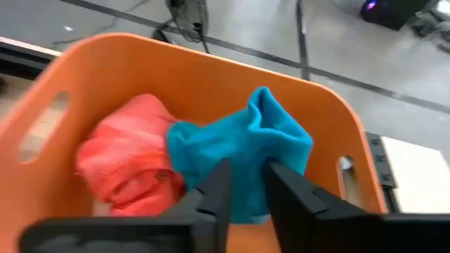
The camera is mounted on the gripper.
Should the robot move its gripper left or right to get away from the bright pink cloth at (125, 165)? Answer in JSON. Answer: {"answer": "right"}
From the camera's view, does the teal cloth at (242, 158) sit to the right or to the left of the bright pink cloth at (125, 165)? Answer in JSON. Answer: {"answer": "right"}
